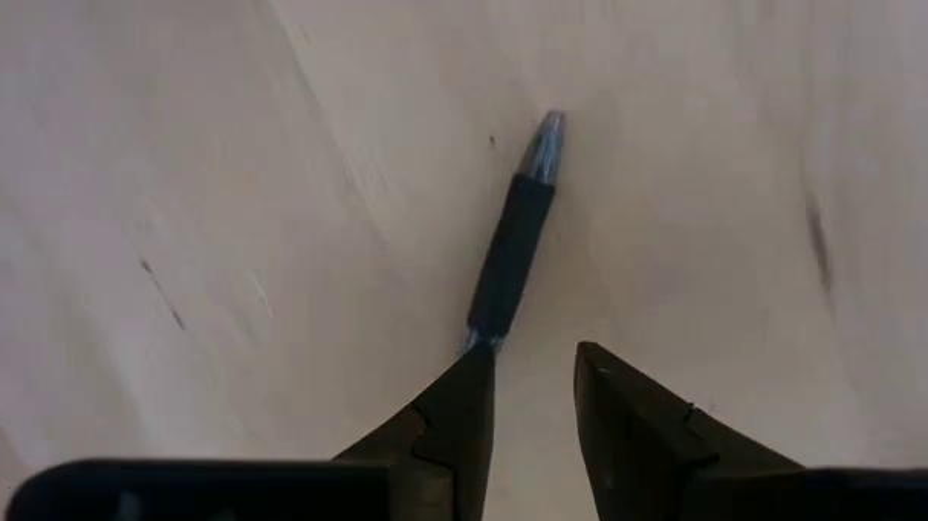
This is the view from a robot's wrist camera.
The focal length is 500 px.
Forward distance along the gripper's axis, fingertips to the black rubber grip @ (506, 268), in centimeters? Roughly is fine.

Around 2 centimeters to go.

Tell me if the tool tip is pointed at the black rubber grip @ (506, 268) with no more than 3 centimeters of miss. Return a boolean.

True

